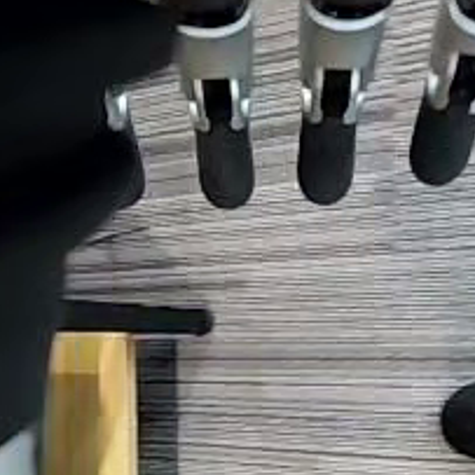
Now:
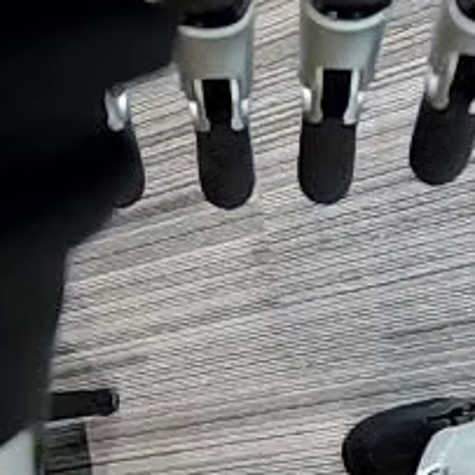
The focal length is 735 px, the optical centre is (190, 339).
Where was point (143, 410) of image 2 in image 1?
[237, 336]
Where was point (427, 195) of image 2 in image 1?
out of view
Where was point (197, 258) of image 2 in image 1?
hidden
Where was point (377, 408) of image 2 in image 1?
out of view
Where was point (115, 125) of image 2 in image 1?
on the gripper
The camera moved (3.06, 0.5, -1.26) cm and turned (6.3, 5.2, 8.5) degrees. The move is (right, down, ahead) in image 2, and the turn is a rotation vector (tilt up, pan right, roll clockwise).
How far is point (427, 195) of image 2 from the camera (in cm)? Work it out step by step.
In image 1: out of view, so can't triangulate
Depth by eye ~ 59.0 cm
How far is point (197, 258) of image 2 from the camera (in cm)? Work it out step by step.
In image 1: hidden, so can't triangulate
Depth by eye ~ 67.1 cm
